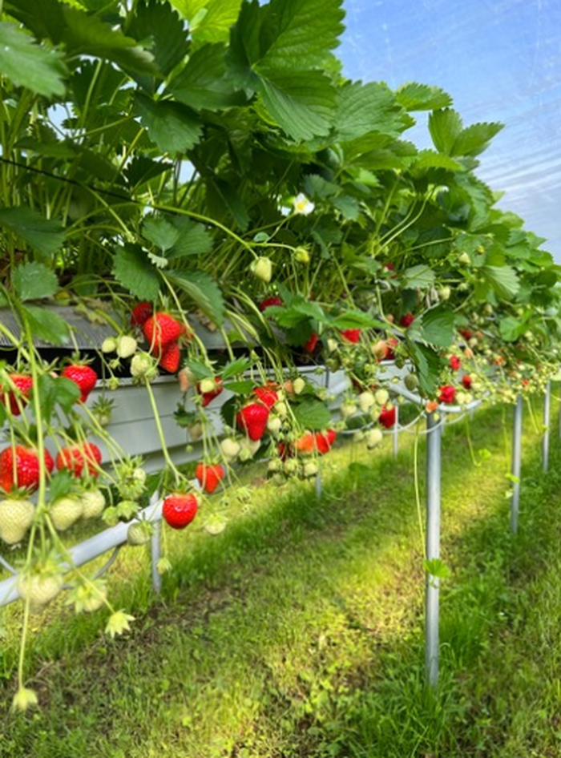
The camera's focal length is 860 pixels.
the unripe green strawberry at (39, 588) vs the ripe red strawberry at (80, 458) farther: the ripe red strawberry
required jaw opening for the unripe green strawberry at (39, 588): 26 mm
the ripe red strawberry at (80, 458) span across: 37 mm
real distance the unripe green strawberry at (39, 588) to the metal support pole at (432, 548): 1799 mm
